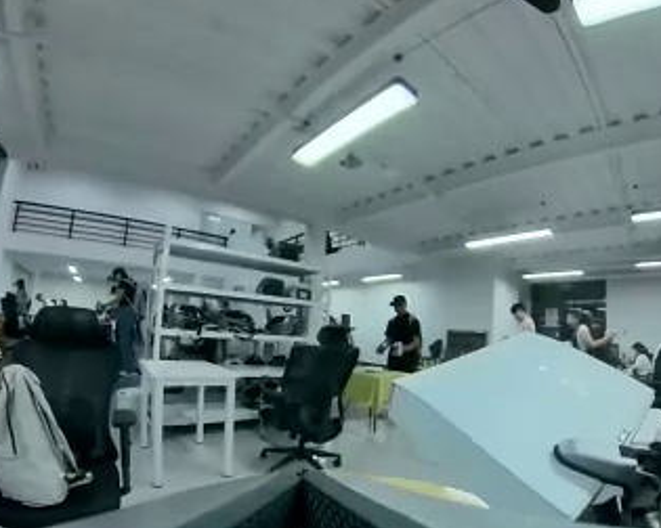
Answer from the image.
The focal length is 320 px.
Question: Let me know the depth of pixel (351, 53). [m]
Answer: 1.735 metres

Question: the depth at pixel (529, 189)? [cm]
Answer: 327.0 centimetres

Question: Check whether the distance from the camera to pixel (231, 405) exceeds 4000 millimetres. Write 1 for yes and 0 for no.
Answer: 0

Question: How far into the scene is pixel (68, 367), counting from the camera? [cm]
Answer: 100.3 centimetres

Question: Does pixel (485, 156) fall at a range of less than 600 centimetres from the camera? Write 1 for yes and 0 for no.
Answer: 1

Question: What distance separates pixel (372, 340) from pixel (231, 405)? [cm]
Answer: 448.9 centimetres

